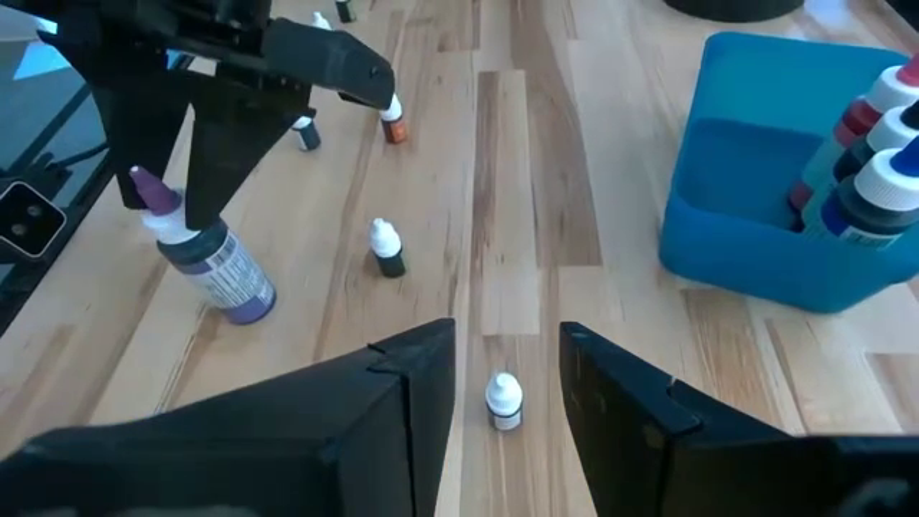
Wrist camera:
Is the strip of image to the left of the blue-tipped bottle at pixel (869,210) wider than the strip to its right? yes
Sweeping your eyes across this photo in one direction, from which side, left or right, should you start so that the white cap at pixel (384,237) is seen before the blue-tipped bottle at pixel (869,210)? left
